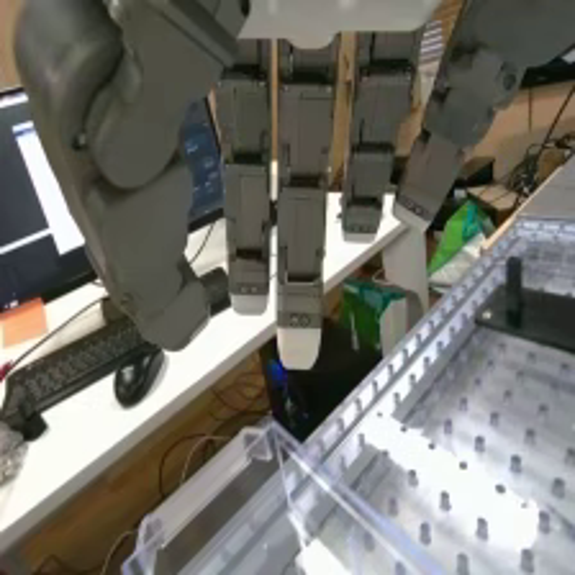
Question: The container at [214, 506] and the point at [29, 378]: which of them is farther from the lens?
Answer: point at [29, 378]

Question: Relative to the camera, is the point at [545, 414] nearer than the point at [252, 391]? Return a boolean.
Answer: true

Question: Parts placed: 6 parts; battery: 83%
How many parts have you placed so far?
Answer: 6 parts

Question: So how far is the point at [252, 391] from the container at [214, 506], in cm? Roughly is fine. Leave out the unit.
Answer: 156

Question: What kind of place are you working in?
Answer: A cluttered office or lab workspace

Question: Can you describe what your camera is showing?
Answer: My grey robotic fingers hang over a workspace with a white desk holding a keyboard, mouse and monitors on the left, and clear plastic and a studded metallic-looking surface on the right.

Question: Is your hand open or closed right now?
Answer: My hand is open, with the fingers extended.

